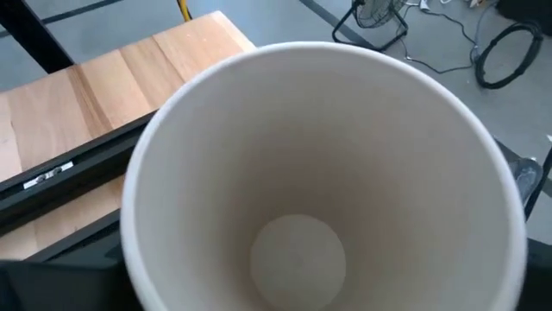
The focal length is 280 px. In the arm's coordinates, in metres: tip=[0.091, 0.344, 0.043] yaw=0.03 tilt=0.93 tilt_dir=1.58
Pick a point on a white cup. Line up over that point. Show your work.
White cup: pixel (321, 198)
Going straight down, the gripper lands at: (296, 234)
Offset right in the image ≈ 0.009 m
Offset up in the image ≈ 0.011 m
Image right, in the arm's axes = (cos(yaw), sin(yaw)) = (cos(0.03), sin(0.03)) = (1.000, 0.030)
Image up, in the arm's axes = (-sin(yaw), cos(yaw)) = (-0.030, 1.000)
Move = offset right × image right + offset up × image up = 0.009 × (1.000, 0.030) + 0.011 × (-0.030, 1.000) = (0.009, 0.011) m
Goal = tip + move = (0.091, 0.344) + (0.009, 0.011) = (0.100, 0.355) m
Distance to move = √(0.009² + 0.011²) = 0.014 m
Lined up already (within 0.02 m)? 0.014 < 0.02, so yes
